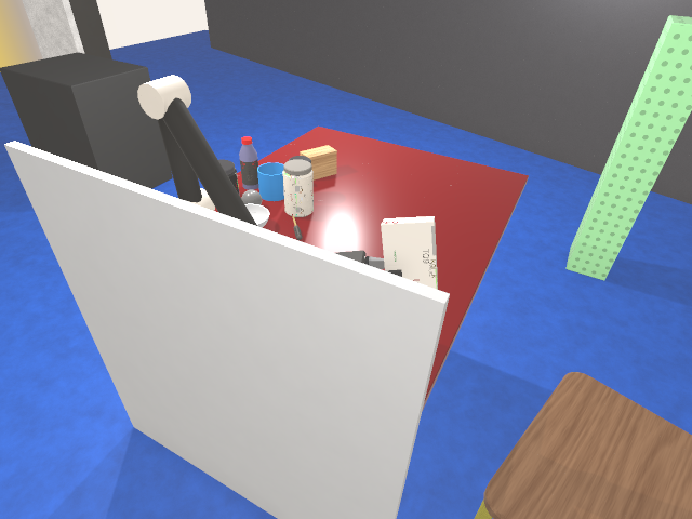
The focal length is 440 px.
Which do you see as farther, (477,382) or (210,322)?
(477,382)

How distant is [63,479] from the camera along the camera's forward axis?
1.247 m

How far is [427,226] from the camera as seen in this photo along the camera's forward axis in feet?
2.422

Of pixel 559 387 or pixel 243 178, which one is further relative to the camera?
pixel 243 178

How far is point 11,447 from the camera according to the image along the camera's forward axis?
1.317m

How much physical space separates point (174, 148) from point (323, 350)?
1.670ft

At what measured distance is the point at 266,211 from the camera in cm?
117.4

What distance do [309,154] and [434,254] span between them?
0.744m

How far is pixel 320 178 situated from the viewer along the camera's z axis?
1.413 metres

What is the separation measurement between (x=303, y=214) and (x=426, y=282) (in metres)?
0.535

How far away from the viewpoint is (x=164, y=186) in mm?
2641

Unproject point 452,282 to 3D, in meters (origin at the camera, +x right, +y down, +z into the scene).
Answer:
(0.248, 0.054, 1.017)

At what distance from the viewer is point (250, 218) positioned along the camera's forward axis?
32.04 inches

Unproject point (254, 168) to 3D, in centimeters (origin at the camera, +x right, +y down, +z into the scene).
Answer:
(-27.3, -27.3, 130.3)

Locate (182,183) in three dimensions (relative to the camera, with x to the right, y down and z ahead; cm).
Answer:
(-34.0, -15.8, 90.7)

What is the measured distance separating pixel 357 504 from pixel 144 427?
0.770m

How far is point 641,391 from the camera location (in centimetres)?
155.9

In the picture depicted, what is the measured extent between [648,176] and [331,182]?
1.304 metres

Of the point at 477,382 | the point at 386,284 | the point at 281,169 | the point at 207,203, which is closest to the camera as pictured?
the point at 386,284

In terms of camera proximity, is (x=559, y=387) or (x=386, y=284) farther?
(x=559, y=387)

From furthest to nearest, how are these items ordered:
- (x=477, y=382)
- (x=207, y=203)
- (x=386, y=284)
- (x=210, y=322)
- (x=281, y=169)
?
(x=477, y=382), (x=281, y=169), (x=207, y=203), (x=210, y=322), (x=386, y=284)

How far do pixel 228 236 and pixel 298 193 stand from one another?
21.70 inches

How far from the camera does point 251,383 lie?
845 mm
